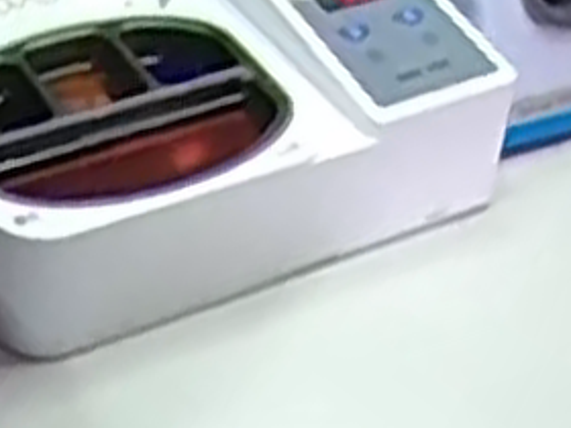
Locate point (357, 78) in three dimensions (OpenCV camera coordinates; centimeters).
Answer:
(2.4, -4.6, 50.7)

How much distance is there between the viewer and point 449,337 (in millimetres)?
518

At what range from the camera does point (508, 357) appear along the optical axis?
0.52 m

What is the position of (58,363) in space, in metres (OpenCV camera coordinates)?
(-0.071, 0.047, 0.467)

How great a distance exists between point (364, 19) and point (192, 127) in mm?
75

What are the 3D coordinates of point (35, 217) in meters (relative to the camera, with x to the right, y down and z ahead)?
(-0.075, 0.001, 0.444)

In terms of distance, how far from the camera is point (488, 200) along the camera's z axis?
550 millimetres

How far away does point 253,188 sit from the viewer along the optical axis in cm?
47.8

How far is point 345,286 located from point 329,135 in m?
0.05

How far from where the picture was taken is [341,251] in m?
0.52

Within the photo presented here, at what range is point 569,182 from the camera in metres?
0.57

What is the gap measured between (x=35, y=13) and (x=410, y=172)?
0.16 m

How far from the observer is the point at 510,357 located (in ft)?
1.70

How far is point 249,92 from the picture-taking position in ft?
1.70

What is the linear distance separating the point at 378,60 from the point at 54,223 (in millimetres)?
136

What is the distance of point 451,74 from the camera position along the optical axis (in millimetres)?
512
